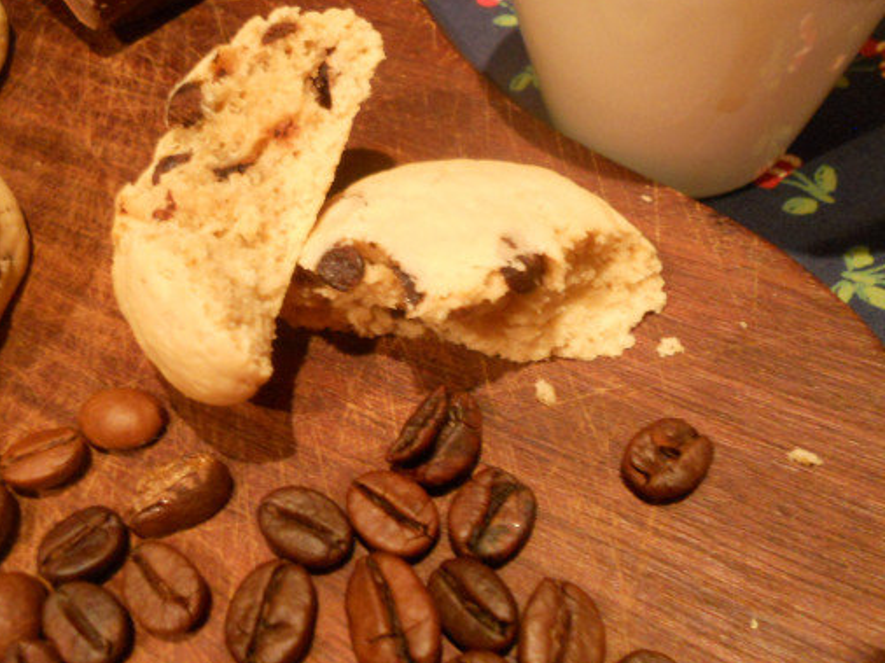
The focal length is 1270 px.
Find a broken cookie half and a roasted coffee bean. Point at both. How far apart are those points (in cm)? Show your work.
Broken cookie half: pixel (238, 196), depth ≈ 13.5 cm
Roasted coffee bean: pixel (271, 620), depth ≈ 12.2 cm
Difference in the image plane ≈ 4.1 cm
Depth difference = 13.5 - 12.2 = 1.3 cm
Straight-line distance = sqrt(difference in the image plane^2 + depth difference^2) = sqrt(4.1^2 + 1.3^2) = 4.3 cm
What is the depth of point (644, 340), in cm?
13.4
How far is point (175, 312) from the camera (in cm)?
12.6
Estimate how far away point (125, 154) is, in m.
0.159
